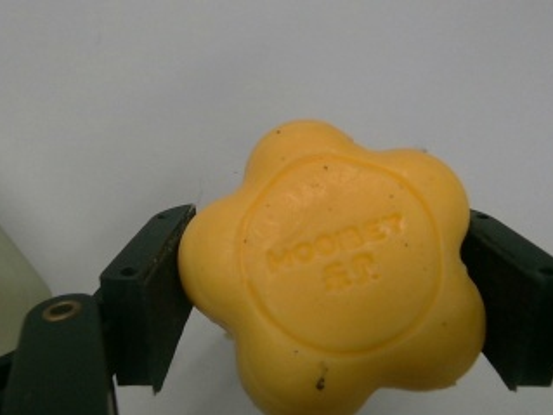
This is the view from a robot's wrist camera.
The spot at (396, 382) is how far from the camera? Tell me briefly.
Looking through the camera, the spot at (396, 382) is about 6.9 cm away.

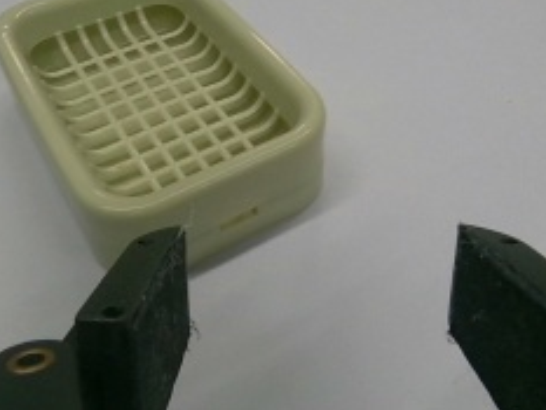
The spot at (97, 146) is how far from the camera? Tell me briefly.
Looking through the camera, the spot at (97, 146) is about 17.8 cm away.

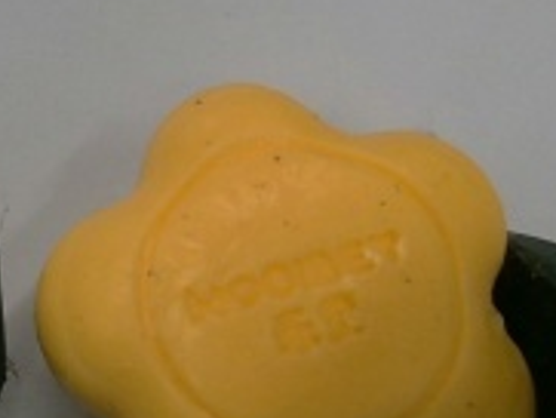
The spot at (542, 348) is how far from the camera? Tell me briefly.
Looking through the camera, the spot at (542, 348) is about 8.5 cm away.

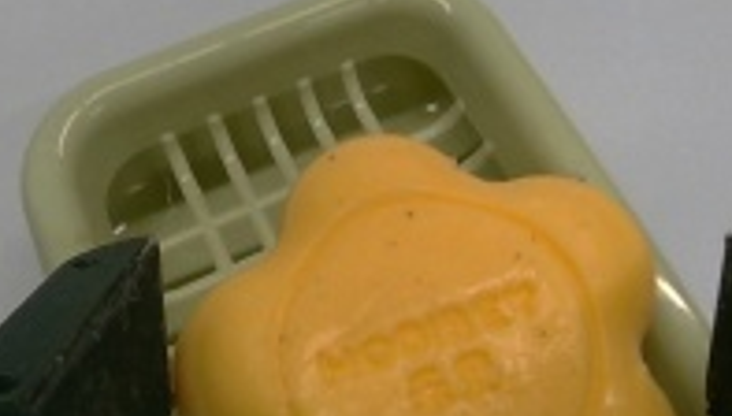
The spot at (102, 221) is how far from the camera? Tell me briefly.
Looking through the camera, the spot at (102, 221) is about 13.4 cm away.

